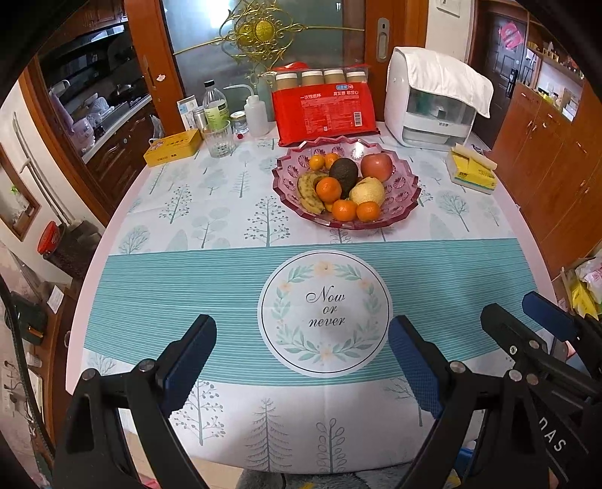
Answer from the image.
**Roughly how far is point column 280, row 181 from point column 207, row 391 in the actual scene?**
About 14.7 inches.

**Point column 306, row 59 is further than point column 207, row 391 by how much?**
10.0 inches, approximately.

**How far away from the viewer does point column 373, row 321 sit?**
The camera is 12.7 inches from point column 373, row 321.

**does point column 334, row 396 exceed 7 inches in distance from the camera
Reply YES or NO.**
YES.

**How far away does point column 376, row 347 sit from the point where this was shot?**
Point column 376, row 347 sits about 11.9 inches away.

